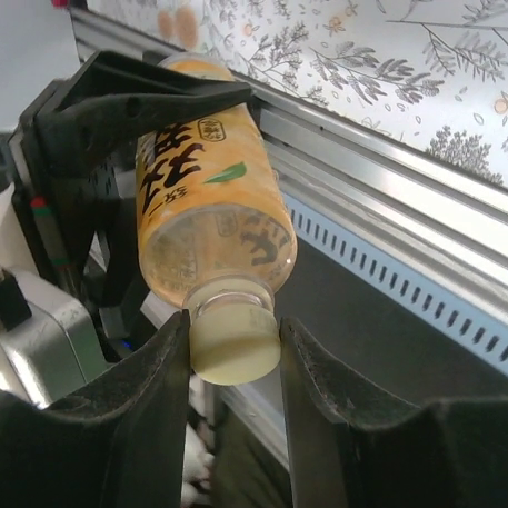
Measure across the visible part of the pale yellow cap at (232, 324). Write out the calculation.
Physical size ≈ 3.4 cm
Edge pixels: (227, 277), (239, 384)
Size in the image = √((239 − 227)² + (384 − 277)²) = 108 px
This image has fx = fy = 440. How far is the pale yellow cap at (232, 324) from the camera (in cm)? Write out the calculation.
Distance = focal length × physical size ÷ size in the image = 440 × 3.4 ÷ 108 = 13.9 cm
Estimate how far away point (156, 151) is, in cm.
19.6
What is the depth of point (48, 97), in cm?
16.0
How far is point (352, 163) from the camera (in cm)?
35.6
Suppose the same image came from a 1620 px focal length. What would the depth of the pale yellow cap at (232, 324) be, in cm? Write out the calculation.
Distance = focal length × physical size ÷ size in the image = 1620 × 3.4 ÷ 108 = 51.0 cm
